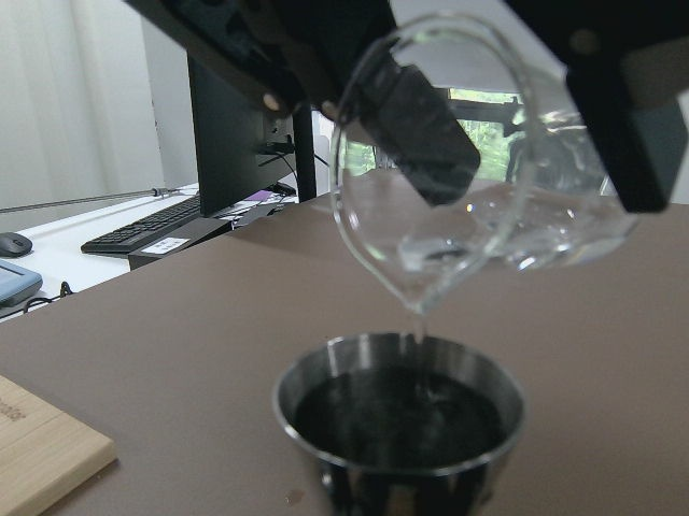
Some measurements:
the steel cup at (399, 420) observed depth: 14.1 cm
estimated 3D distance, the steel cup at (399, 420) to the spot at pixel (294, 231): 74.4 cm
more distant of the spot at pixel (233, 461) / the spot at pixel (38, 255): the spot at pixel (38, 255)
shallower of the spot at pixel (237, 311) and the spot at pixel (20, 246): the spot at pixel (237, 311)
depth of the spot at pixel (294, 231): 87.1 cm
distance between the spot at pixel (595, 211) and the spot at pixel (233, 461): 30.7 cm
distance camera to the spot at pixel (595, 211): 17.8 cm
